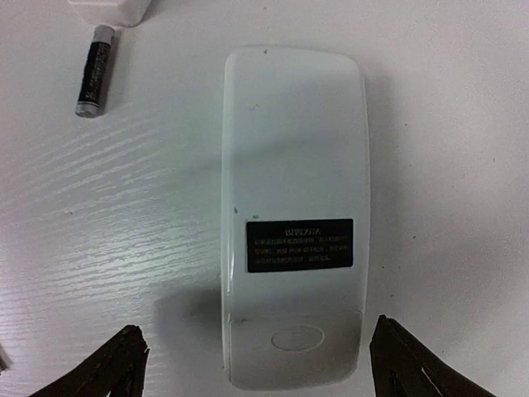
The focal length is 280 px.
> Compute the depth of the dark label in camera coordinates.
Roughly 9.3 cm from the viewpoint.
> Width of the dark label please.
1.7 cm
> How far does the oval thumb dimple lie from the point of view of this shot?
Roughly 9.3 cm.
